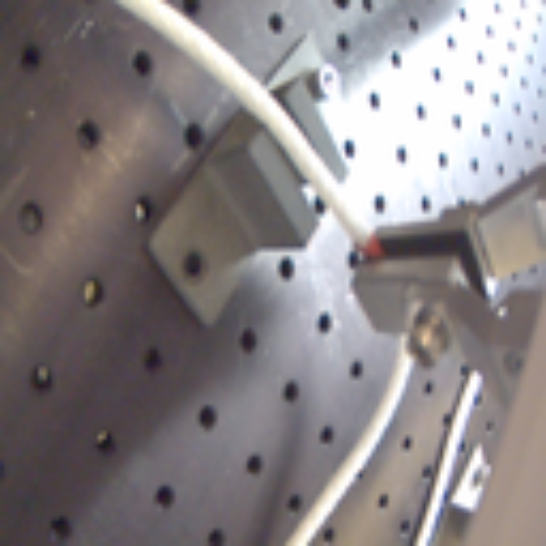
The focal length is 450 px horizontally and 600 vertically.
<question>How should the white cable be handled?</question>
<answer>Hold it gently and avoid bending it sharply or pulling hard where it joins the connector.</answer>
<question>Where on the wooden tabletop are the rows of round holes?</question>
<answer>The surface is metal, not wood.</answer>
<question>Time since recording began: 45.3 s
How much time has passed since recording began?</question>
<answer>45.3 s</answer>
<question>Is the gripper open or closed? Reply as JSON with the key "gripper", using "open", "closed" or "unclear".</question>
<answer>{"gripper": "unclear"}</answer>
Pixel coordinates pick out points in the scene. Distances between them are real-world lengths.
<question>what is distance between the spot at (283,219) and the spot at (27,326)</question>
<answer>77 mm</answer>
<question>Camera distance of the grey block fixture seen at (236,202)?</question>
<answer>143 mm</answer>
